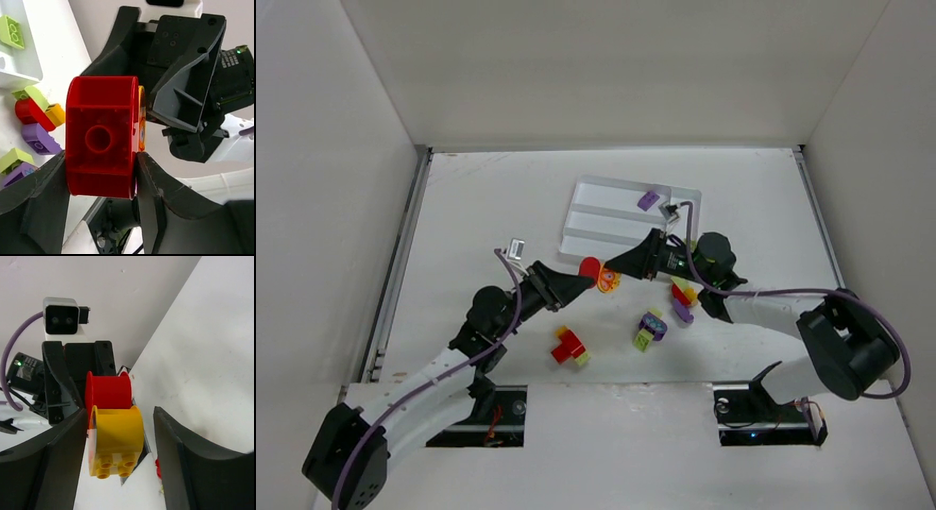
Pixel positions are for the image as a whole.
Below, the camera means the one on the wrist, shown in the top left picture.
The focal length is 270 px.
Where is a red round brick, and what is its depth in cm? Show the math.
Location: (101, 133)
Edge pixels: (105, 76), (105, 196)
Span in the image = 196 − 76 = 120 px
True span ≈ 6.1 cm
Distance from the camera = focal length × true span / span in the image = 270 × 6.1 / 120 = 13.7 cm
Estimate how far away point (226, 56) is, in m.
0.29
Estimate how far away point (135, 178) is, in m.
0.14
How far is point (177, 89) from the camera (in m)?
0.21
